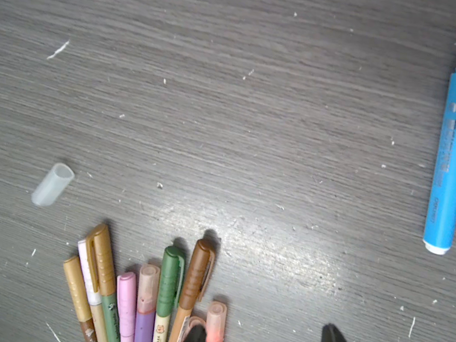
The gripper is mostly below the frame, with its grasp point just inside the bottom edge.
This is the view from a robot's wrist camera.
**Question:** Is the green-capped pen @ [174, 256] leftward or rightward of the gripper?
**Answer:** left

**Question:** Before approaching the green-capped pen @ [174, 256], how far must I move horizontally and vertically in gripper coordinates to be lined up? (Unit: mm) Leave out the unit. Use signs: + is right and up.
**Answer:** (-77, -65)

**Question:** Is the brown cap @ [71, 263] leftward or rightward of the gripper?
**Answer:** left

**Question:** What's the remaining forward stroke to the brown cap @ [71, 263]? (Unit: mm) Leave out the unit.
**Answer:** 126

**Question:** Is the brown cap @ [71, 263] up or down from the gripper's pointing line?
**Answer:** down

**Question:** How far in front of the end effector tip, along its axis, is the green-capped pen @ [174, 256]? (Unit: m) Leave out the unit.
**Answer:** 0.110

